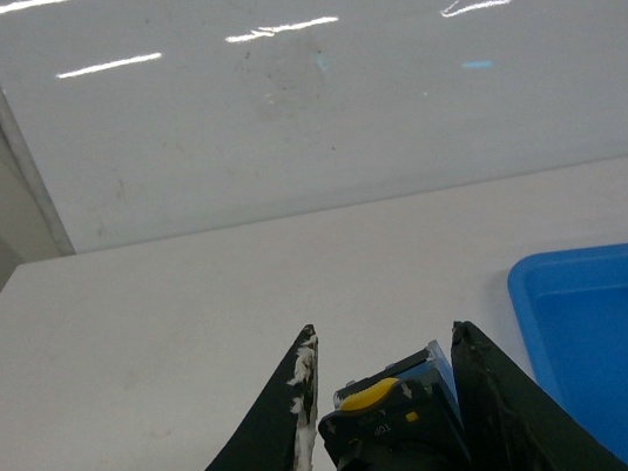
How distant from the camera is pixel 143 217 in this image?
2.018ft

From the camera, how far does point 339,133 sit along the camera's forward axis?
0.548 metres

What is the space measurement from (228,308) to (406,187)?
25.4cm

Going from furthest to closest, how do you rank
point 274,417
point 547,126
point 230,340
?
point 547,126 > point 230,340 > point 274,417

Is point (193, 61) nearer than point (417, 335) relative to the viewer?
No

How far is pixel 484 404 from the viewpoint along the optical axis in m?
0.079

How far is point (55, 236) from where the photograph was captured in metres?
0.635

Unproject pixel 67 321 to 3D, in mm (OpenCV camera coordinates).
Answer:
(-269, 94, 534)

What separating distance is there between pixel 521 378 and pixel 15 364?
55.6 centimetres

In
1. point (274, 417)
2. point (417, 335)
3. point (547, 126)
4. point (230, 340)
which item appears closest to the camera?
point (274, 417)

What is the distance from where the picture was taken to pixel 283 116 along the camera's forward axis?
21.44 inches

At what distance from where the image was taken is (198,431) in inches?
15.74

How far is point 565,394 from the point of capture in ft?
1.110

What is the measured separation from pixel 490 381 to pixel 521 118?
0.519 meters

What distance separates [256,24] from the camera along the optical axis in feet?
1.651

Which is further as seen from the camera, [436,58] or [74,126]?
[74,126]

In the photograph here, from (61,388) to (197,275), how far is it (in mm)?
168

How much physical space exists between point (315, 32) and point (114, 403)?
41.6 centimetres

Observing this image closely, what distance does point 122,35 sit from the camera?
519mm

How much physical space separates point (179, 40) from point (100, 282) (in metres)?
0.291

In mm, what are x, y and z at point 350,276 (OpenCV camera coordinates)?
(38, 42, 483)

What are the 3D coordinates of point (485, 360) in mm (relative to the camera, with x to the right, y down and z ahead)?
(30, 22, 80)

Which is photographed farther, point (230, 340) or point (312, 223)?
point (312, 223)
